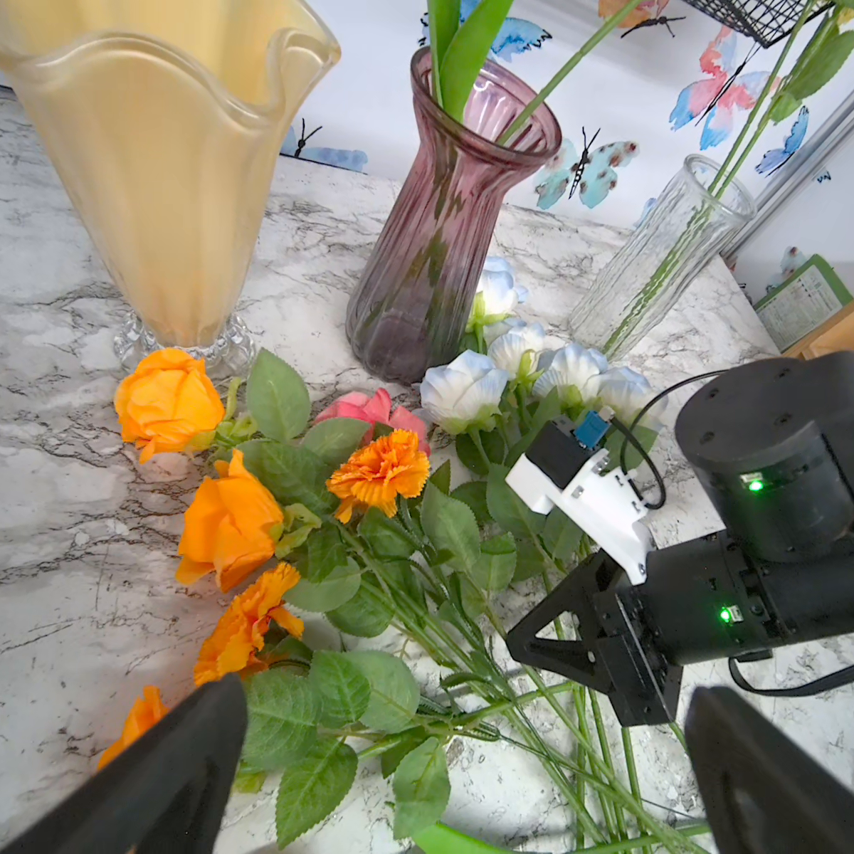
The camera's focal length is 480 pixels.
<question>Looking down the gripper's axis, how far ahead of the tips is the creamy yellow vase @ x=161, y=90, in mm?</question>
<answer>149 mm</answer>
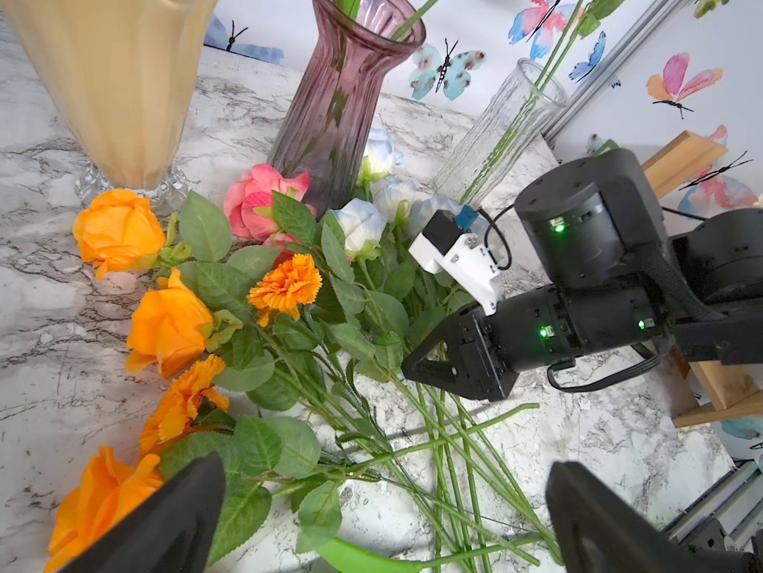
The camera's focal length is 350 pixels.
<question>Looking down the gripper's axis, how far ahead of the tips is the orange rose @ x=117, y=228, in mm?</question>
<answer>187 mm</answer>
